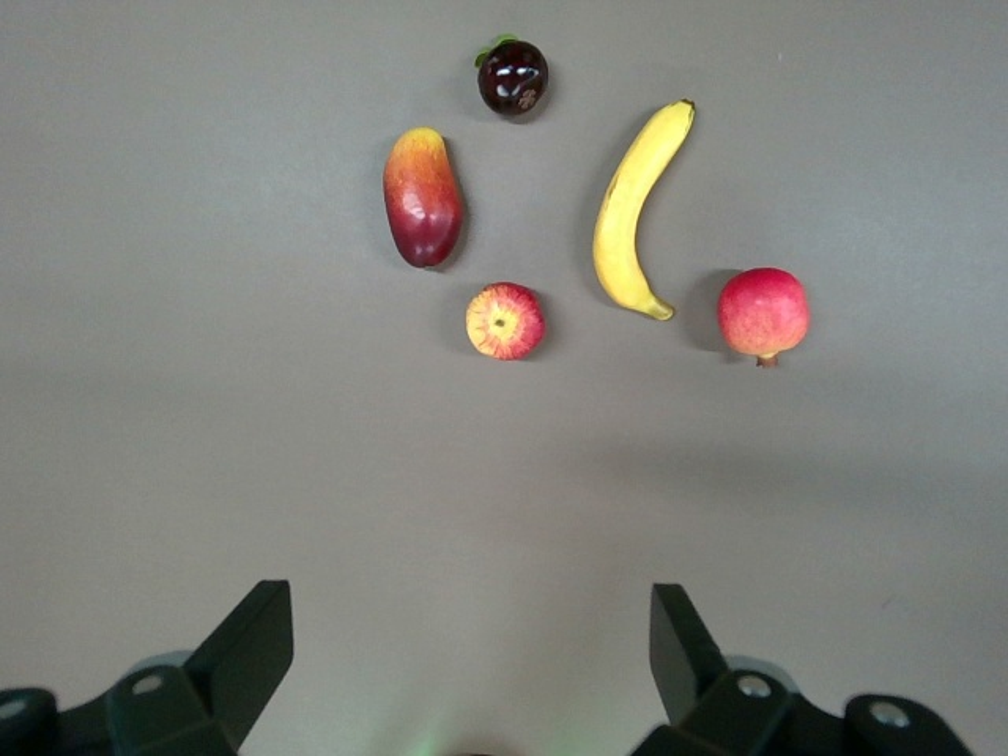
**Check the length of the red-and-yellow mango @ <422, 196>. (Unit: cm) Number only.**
11.6

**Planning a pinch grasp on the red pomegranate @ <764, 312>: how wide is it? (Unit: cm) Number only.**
7.9

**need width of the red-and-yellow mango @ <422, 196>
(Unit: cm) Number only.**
6.7

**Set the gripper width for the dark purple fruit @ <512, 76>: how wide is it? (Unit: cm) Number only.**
5.9

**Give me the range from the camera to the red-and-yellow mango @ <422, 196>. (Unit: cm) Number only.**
52.8

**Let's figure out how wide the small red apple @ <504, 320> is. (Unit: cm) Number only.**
6.9

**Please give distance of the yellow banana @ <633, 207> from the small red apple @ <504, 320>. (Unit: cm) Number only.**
15.0

